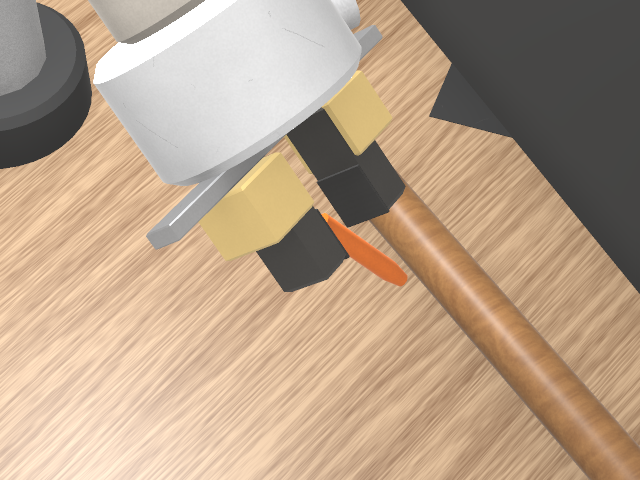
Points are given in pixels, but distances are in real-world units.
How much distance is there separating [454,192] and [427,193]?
1.3 centimetres

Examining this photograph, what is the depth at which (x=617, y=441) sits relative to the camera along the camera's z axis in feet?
2.50

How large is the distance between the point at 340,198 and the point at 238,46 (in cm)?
8.7

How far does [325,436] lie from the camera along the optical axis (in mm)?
797

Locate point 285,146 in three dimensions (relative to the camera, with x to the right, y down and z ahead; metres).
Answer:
(-0.017, -0.046, 0.897)

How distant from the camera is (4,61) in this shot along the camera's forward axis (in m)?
0.86

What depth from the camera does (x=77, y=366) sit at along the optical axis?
0.82 metres

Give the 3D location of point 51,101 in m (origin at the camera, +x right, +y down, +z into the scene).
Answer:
(-0.127, -0.066, 0.873)

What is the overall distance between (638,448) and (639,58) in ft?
0.53

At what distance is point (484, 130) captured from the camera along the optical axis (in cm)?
90.1

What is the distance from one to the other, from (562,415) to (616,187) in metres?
0.11

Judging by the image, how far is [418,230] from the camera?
833 mm

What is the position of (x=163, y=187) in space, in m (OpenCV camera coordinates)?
(-0.075, -0.025, 0.883)

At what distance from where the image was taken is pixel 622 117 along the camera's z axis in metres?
0.79

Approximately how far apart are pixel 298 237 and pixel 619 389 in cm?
26.6

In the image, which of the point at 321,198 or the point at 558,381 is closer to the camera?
the point at 558,381

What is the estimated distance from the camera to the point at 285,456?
79.1 centimetres

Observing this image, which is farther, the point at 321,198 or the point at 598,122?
the point at 321,198

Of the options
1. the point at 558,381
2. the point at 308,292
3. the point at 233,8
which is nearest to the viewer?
the point at 233,8

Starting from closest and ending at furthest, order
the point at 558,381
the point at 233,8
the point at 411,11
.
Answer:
the point at 233,8
the point at 558,381
the point at 411,11

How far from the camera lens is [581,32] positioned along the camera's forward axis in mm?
788

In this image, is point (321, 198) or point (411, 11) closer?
point (321, 198)

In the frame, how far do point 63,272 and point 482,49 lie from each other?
0.23m
